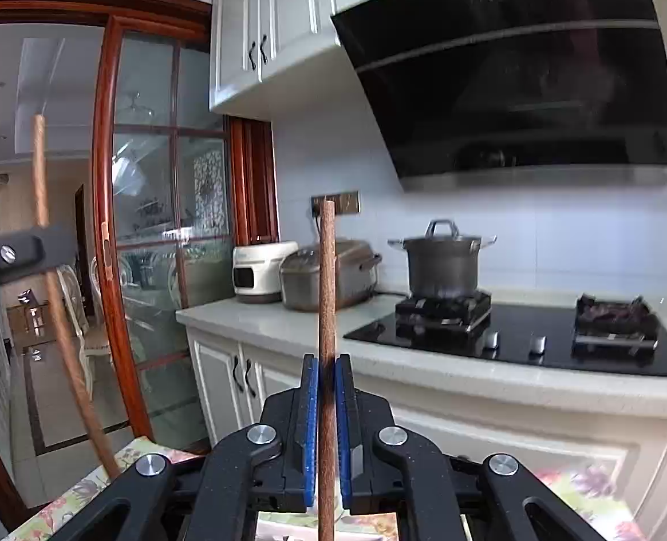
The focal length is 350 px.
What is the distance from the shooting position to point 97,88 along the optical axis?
107.0 centimetres

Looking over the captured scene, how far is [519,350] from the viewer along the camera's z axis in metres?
0.64

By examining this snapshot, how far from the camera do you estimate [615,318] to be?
592mm

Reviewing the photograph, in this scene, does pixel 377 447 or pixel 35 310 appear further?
pixel 35 310

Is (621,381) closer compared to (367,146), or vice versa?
(621,381)

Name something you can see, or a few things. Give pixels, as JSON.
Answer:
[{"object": "floral tablecloth", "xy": [37, 530]}]

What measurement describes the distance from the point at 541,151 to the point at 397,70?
18.40 inches

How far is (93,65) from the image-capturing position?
2356mm

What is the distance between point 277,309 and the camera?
1.22 m

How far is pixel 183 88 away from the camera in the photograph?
140.4 cm

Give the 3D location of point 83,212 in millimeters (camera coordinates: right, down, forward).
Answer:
(-3686, -886, 4228)

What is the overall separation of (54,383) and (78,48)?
3002mm

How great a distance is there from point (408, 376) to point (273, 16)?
4.208 ft

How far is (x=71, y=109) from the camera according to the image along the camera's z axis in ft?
9.68

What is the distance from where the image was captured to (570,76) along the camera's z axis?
2.100 ft

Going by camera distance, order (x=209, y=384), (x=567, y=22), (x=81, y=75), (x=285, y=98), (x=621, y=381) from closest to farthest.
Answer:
1. (x=621, y=381)
2. (x=567, y=22)
3. (x=209, y=384)
4. (x=285, y=98)
5. (x=81, y=75)

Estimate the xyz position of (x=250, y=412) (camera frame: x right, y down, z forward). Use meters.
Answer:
(-0.275, 0.470, 1.087)

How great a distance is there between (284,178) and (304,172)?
13.7cm
